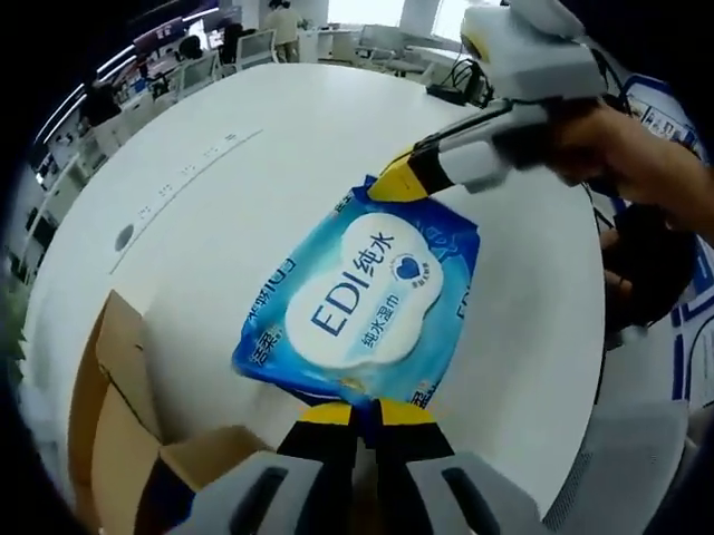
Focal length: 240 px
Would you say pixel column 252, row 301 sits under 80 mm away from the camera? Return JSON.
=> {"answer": false}
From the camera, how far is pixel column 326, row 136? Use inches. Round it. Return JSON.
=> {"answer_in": 10}
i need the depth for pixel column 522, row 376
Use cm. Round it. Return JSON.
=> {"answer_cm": 16}
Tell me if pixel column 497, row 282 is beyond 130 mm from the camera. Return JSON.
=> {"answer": true}
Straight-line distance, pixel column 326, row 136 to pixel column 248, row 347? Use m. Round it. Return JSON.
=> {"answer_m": 0.28}
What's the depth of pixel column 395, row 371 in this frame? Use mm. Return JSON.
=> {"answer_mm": 120}
